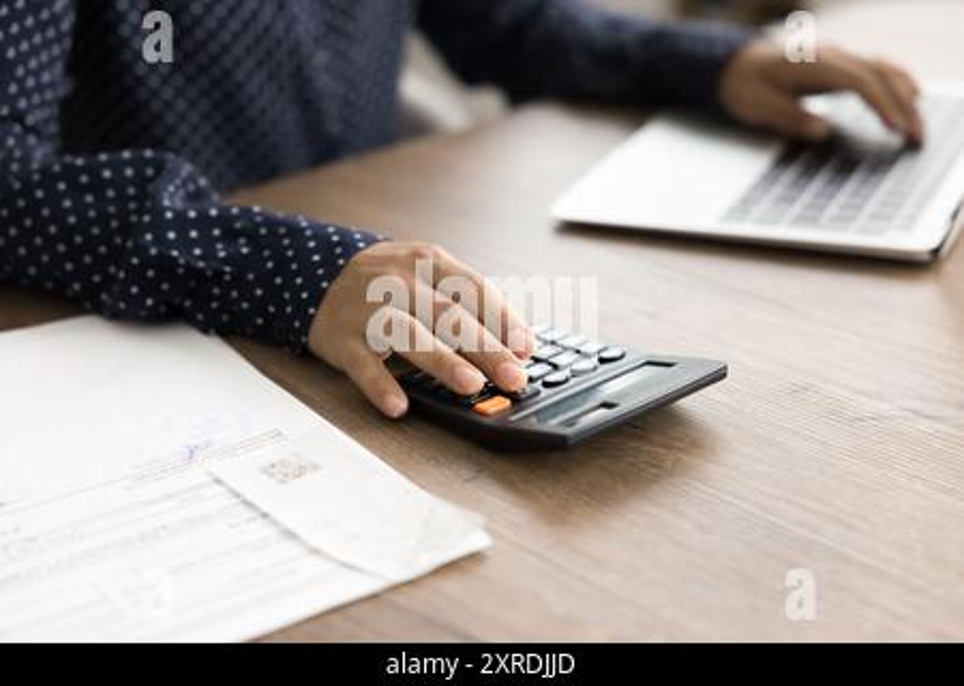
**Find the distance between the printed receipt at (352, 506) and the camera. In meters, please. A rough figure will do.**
0.96m

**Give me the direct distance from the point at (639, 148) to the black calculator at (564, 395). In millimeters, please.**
471mm

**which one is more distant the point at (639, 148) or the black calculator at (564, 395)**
the point at (639, 148)

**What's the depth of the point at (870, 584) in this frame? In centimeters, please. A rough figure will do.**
90cm

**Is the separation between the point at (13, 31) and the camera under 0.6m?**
no

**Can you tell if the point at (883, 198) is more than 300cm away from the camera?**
no

